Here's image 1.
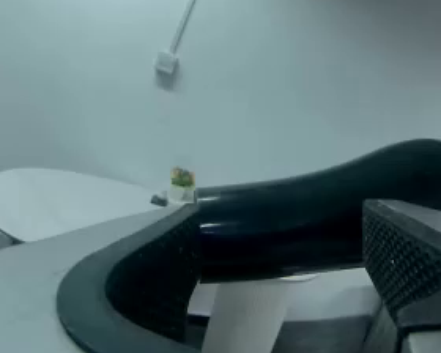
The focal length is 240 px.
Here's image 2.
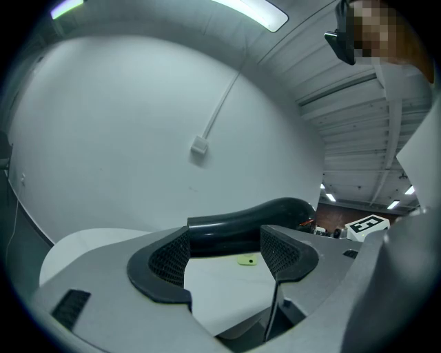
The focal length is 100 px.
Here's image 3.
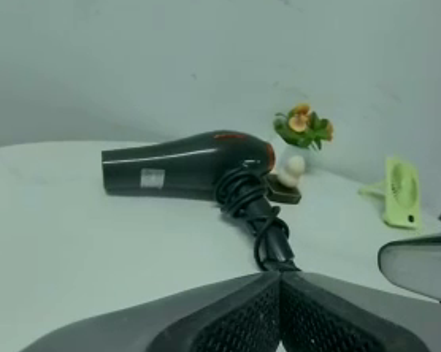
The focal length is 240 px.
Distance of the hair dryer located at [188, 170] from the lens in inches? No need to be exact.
Approx. 12 inches.
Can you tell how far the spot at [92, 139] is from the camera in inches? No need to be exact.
Approx. 16 inches.
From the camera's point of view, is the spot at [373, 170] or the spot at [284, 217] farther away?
The spot at [373, 170].
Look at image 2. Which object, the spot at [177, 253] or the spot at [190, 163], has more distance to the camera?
The spot at [190, 163].
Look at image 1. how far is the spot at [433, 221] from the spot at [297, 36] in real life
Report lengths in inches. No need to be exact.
Approx. 48 inches.
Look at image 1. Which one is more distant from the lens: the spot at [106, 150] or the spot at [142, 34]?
The spot at [106, 150].
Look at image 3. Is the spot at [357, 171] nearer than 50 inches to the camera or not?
Yes.
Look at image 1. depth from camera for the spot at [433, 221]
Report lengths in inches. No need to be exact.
Approx. 3 inches.
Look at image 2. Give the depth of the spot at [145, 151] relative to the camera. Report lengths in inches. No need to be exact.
Approx. 20 inches.
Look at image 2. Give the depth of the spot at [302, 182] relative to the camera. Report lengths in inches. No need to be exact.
Approx. 42 inches.
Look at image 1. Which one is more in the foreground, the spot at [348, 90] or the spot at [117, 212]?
The spot at [117, 212].
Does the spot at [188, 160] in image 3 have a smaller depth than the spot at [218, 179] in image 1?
Yes.
